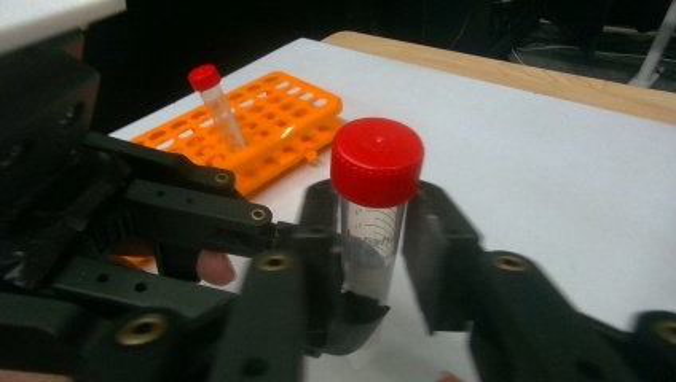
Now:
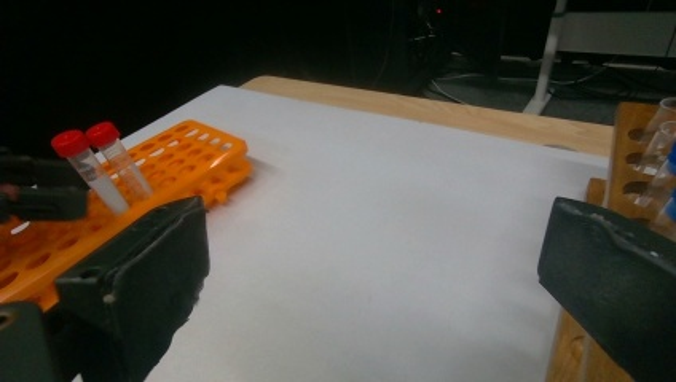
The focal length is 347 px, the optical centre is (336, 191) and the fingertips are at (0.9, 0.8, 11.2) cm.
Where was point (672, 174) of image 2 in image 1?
out of view
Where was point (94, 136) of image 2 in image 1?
[198, 78]
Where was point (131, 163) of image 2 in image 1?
[227, 110]
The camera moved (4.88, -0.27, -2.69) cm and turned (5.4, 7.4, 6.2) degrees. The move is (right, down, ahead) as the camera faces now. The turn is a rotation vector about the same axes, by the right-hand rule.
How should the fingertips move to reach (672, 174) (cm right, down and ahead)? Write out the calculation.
In image 1: out of view, so can't triangulate
Depth by eye: about 16.2 cm
Right of the camera = (x - centre x) * depth / focal length = (672 - 336) * 16.2 / 347 = 15.7 cm
Down from the camera = (y - centre y) * depth / focal length = (174 - 191) * 16.2 / 347 = -0.8 cm
Offset = (right, down, depth) - fingertips = (15.7, -0.8, 16.2) - (0.9, 0.8, 11.2) = (14.8, -1.6, 5.0) cm
Between the fingers? no
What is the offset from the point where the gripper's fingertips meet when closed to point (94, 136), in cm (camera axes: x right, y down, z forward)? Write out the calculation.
In image 1: (198, 78)
Lens distortion: small
Corrected for the turn = (198, 78) rotated by (-5.4, -7.4, -6.2) degrees = (137, 126)
Parallax in x = 137 - 94 = 43 px
Pixels from centre = 137 - 336 = -199 px
Depth = (focal length * move right - pixels from centre * move ahead) / parallax = (347 * 4.88 - (-199) * (-2.69)) / 43 = (1693.36 - 535.31) / 43 = 1158.05 / 43 = 26.9 cm
Right of the camera: about -18.9 cm
Down from the camera: about -4.4 cm
Offset = (right, down, depth) - fingertips = (-18.9, -4.4, 26.9) - (0.9, 0.8, 11.2) = (-19.8, -5.2, 15.7) cm
Between the fingers? no
